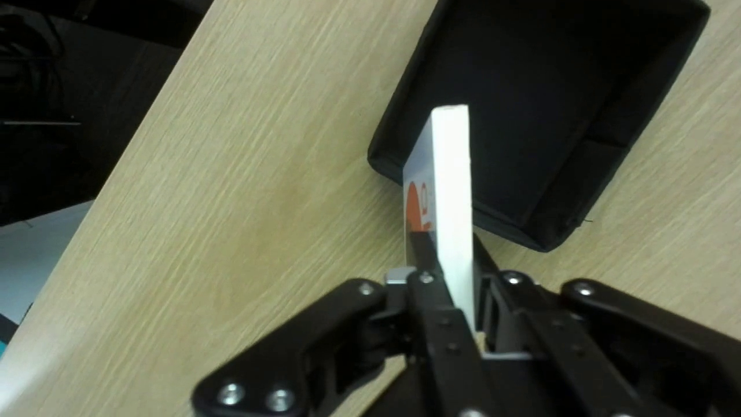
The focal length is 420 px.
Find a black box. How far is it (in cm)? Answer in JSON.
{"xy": [559, 68], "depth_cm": 30.8}
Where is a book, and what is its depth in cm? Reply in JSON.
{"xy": [438, 212], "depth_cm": 15.1}
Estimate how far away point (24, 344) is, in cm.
40.6
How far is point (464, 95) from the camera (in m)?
0.315
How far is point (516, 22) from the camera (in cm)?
30.2
